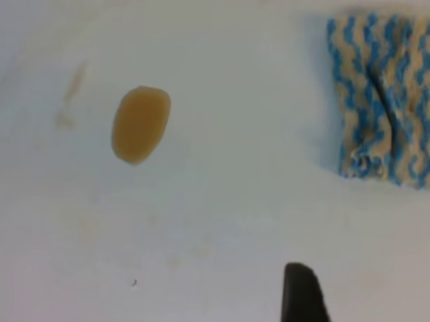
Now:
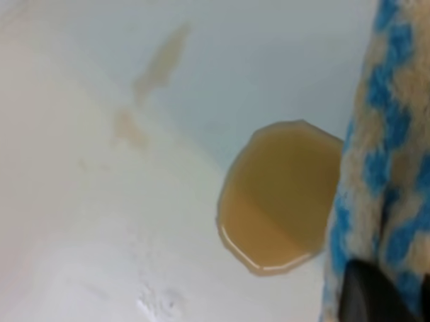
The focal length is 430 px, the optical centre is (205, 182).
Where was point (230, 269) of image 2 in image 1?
[120, 171]
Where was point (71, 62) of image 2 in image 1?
[26, 98]
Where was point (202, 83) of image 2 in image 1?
[90, 87]
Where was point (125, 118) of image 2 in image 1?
[56, 115]
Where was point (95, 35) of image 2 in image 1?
[37, 81]
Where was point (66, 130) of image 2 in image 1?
[27, 132]
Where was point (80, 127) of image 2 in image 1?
[34, 128]
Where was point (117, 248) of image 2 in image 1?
[62, 185]
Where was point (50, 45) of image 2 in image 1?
[14, 93]
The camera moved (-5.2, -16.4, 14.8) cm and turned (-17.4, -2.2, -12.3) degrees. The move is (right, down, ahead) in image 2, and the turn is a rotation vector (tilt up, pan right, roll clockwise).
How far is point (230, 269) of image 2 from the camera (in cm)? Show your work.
In image 1: (120, 171)
Lens distortion: small
Corrected for the turn = (120, 171) rotated by (17.4, 2.2, 12.3) degrees = (151, 19)
Shift in y = 19 - 269 = -250 px
Pixels from centre = 19 - 182 = -163 px
Depth = (focal length · move down - pixels from centre · move ahead) / shift = (430 · (-16.4) - (-163) · 14.8) / (-250) = (-7052 - (-2412.4)) / (-250) = -4639.6 / (-250) = 18.6 cm
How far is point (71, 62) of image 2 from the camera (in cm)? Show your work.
In image 1: (26, 98)
Lens distortion: small
Corrected for the turn = (26, 98) rotated by (17.4, 2.2, 12.3) degrees = (63, -88)
Shift in y = -88 - 62 = -150 px
Pixels from centre = -88 - 182 = -270 px
Depth = (focal length · move down - pixels from centre · move ahead) / shift = (430 · (-16.4) - (-270) · 14.8) / (-150) = (-7052 - (-3996)) / (-150) = -3056 / (-150) = 20.4 cm
